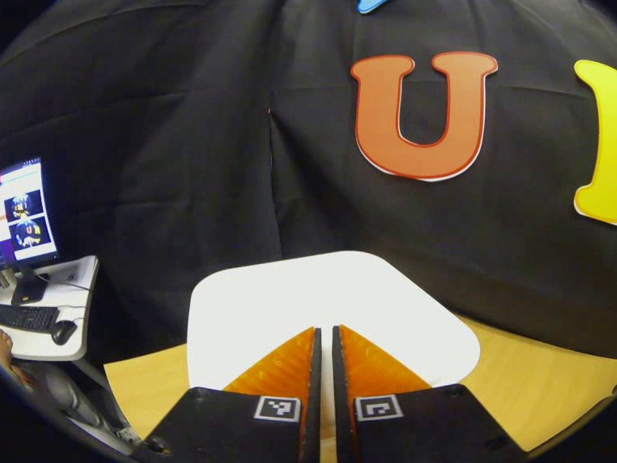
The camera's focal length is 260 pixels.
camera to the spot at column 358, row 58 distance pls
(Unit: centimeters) It's about 42.4 centimeters away.
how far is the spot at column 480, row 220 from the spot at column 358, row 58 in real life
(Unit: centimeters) 45.6 centimeters
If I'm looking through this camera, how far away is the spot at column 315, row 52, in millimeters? Roughly 478 millimeters from the viewpoint.
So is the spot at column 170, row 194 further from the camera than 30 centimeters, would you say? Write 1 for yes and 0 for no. 1
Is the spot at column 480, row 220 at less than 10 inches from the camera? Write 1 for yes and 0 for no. 0
